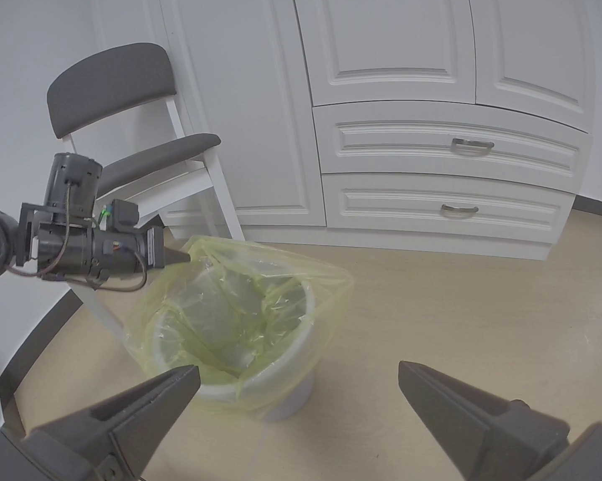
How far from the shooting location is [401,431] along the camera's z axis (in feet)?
0.902

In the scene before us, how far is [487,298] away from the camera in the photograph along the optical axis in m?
0.464

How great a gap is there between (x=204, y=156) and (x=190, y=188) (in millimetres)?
62

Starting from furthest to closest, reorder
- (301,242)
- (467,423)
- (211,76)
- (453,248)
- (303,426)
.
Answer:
1. (301,242)
2. (453,248)
3. (211,76)
4. (303,426)
5. (467,423)

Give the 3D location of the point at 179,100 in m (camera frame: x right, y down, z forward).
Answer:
(-0.378, -0.453, 0.566)

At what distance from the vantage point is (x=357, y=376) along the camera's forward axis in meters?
0.382

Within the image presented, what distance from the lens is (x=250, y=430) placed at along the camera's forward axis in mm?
310

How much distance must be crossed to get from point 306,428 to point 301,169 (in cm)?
63.1

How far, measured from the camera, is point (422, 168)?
0.513m

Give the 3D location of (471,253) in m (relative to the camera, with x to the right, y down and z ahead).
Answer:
(0.559, 0.033, 0.604)

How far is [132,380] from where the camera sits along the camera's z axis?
1.314 ft

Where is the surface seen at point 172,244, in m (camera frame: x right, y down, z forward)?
(-0.640, 0.010, 0.983)

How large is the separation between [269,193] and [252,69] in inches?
14.67

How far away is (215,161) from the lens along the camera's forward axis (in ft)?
1.220

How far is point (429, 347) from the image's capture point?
1.306 ft

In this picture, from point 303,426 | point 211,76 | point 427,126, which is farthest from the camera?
point 211,76

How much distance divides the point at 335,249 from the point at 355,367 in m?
0.416

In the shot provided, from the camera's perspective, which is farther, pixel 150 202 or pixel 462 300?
pixel 462 300

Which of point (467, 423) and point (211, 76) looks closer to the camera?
point (467, 423)

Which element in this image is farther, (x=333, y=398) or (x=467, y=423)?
(x=333, y=398)

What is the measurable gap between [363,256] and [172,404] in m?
0.682

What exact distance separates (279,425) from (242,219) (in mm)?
668

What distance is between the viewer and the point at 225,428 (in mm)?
313
